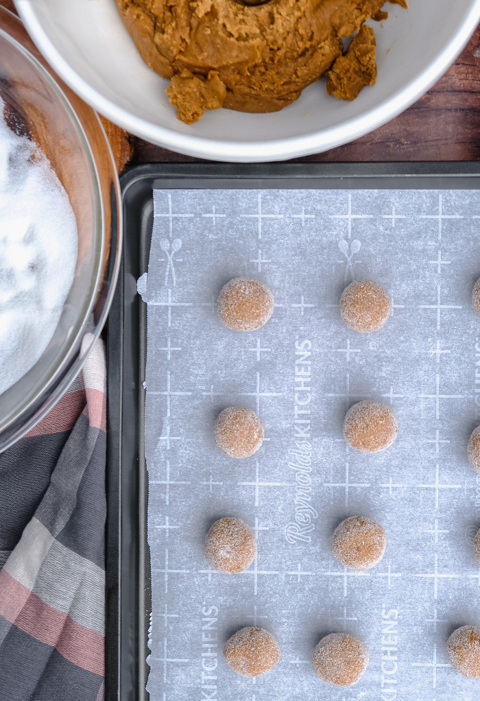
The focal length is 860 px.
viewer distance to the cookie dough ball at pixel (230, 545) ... 0.473 m
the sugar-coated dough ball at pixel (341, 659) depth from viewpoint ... 0.472 m
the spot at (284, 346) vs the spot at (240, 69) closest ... the spot at (240, 69)
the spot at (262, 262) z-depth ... 0.489 m
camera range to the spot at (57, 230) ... 0.437 m
